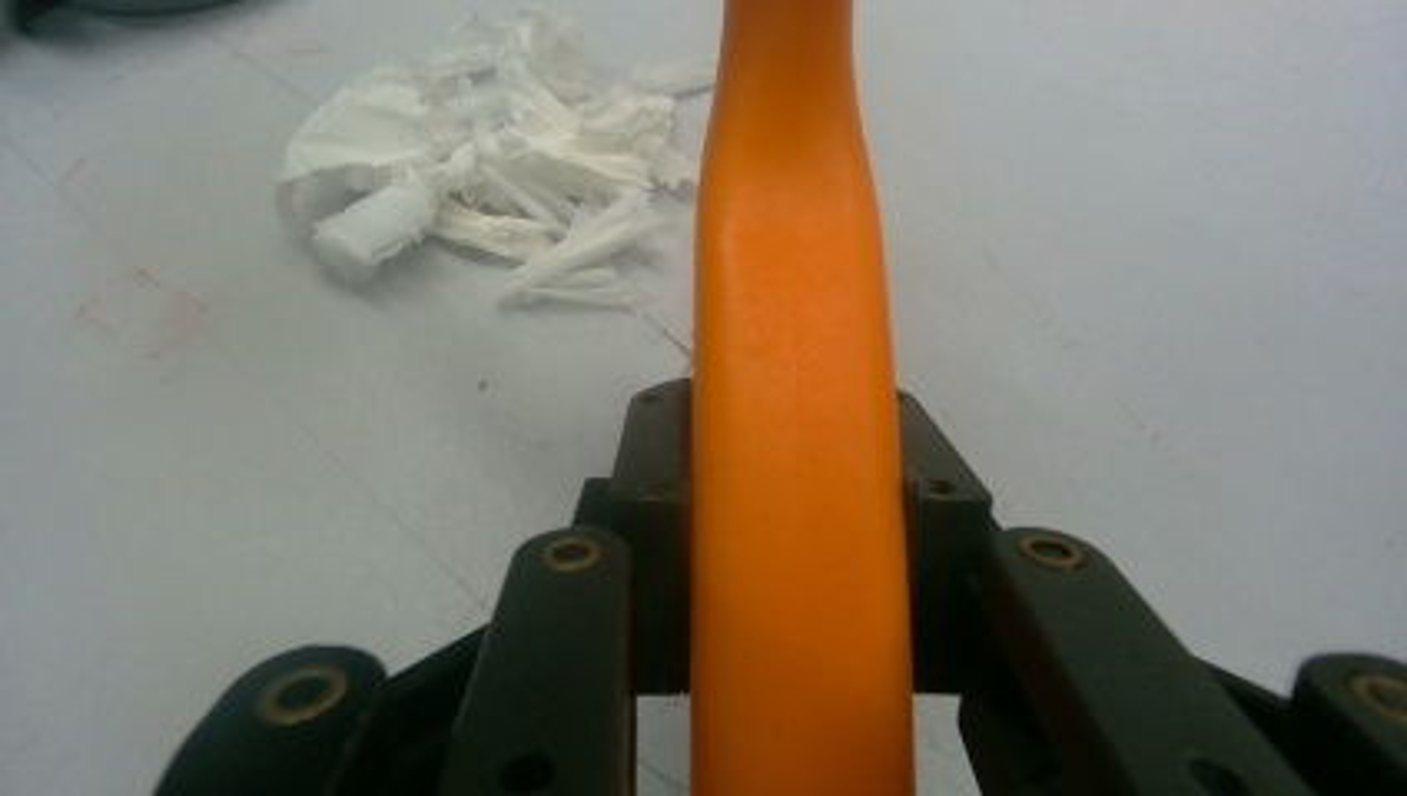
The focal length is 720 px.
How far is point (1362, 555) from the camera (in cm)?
17.5
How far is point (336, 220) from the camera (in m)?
0.227
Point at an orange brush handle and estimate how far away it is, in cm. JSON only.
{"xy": [804, 714], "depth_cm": 7.0}
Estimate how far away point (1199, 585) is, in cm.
17.5
